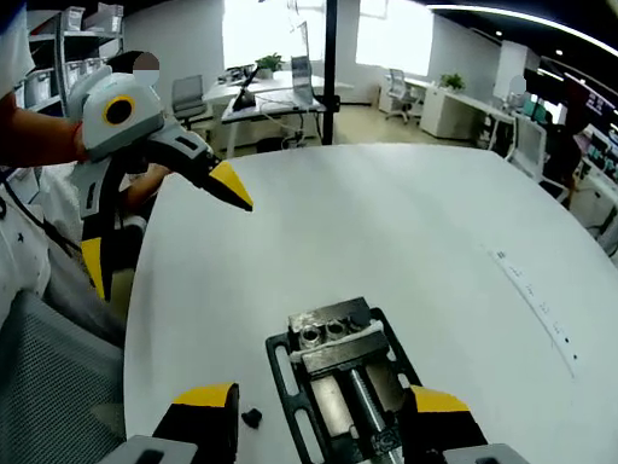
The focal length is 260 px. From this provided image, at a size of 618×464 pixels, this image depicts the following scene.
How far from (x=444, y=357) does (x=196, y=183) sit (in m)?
0.322

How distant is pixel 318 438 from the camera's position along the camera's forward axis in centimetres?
17.8

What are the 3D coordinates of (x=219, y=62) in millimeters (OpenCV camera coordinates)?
(-1387, -2710, 3210)

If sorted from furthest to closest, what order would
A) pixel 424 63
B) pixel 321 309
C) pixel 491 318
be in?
1. pixel 424 63
2. pixel 491 318
3. pixel 321 309

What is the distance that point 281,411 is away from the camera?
20.0 cm

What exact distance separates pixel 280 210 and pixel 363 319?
0.280 meters

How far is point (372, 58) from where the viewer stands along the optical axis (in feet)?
11.669

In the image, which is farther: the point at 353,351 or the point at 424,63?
the point at 424,63

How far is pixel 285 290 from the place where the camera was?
0.316 metres

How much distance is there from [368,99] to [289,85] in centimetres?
264.1

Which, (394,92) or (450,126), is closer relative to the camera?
(450,126)

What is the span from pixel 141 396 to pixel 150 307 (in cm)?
12.6

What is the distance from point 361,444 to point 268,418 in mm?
92

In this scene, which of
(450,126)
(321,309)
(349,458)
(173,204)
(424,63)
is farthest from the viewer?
(424,63)

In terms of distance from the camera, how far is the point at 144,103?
0.548 ft

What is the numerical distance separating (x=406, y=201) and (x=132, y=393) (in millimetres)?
545

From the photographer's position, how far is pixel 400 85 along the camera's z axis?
3237 millimetres

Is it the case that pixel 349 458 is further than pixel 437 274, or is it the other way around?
pixel 437 274

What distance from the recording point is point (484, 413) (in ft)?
0.582

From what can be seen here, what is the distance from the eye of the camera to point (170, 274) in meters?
0.333

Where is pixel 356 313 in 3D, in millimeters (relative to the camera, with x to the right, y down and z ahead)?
(43, 72, 217)

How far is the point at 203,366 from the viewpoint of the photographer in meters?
0.233

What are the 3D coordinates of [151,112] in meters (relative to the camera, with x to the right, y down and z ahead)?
(-0.139, -0.111, 0.181)
